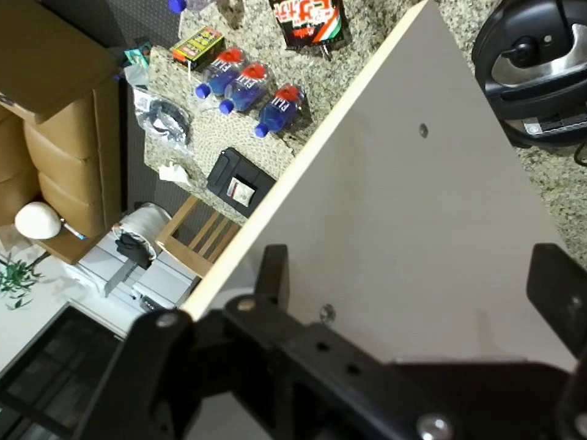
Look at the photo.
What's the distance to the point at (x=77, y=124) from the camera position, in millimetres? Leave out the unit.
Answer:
2646
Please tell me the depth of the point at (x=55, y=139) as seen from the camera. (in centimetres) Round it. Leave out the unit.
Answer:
282
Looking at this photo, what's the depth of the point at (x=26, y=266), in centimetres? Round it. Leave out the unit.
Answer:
409
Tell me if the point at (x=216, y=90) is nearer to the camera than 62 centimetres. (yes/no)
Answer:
no
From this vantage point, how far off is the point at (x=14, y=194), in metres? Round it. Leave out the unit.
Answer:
3.42
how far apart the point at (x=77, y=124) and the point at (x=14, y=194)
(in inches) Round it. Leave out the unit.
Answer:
46
